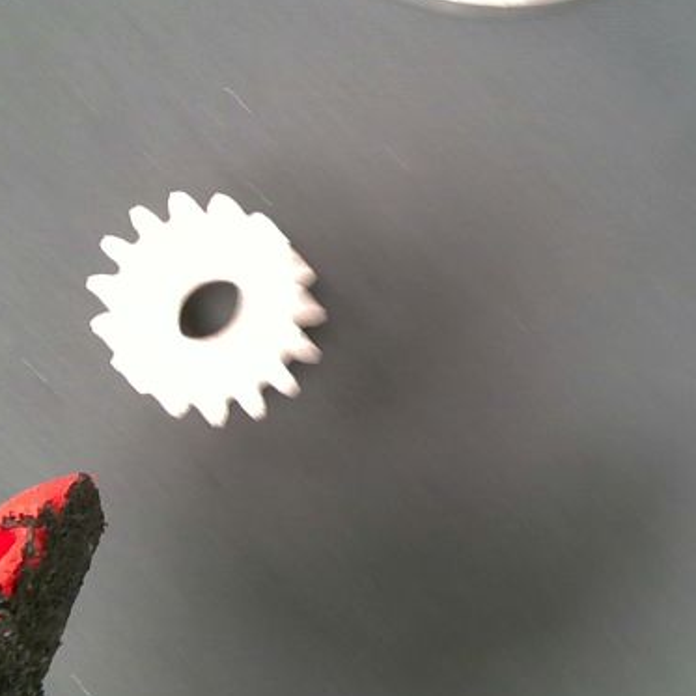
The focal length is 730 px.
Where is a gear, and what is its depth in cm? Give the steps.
Pixel: (211, 245)
Edge pixels: (136, 234), (287, 395)
Span in pixels = √((287 - 136)² + (395 - 234)²) = 221 px
Actual span ≈ 4.2 cm
Depth = focal length · actual span / span in pixels = 730 · 4.2 / 221 = 13.9 cm
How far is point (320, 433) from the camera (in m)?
0.17
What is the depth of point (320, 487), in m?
0.17
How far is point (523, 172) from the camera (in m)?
0.17
